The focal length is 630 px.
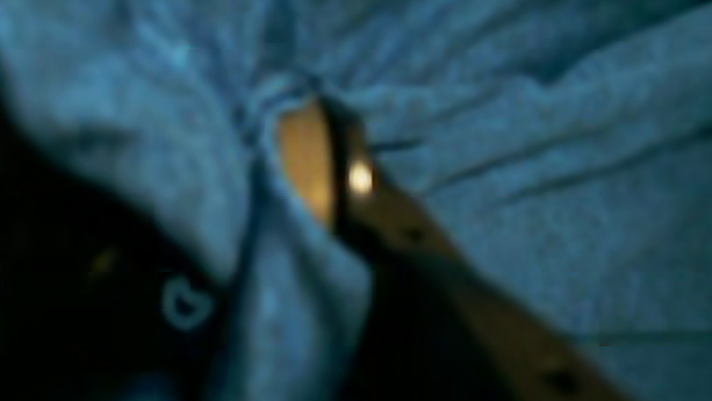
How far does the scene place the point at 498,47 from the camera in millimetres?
122

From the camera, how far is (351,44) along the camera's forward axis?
0.109 meters

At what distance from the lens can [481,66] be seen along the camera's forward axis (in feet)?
0.399

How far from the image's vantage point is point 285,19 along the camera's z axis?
0.332 ft

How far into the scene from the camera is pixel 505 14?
0.395 feet

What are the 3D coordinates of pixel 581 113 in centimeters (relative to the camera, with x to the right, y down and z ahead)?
(4.2, -1.7, 12.9)

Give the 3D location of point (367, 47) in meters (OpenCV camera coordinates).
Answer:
(0.001, -0.027, 0.110)

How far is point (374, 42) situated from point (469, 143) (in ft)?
0.085

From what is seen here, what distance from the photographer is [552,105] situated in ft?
0.414

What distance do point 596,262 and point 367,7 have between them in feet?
0.238

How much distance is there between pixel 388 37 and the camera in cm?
11.2

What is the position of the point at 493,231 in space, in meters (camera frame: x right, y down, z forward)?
(0.025, 0.006, 0.128)

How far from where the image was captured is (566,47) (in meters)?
0.129

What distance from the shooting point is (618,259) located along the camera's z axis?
0.144m
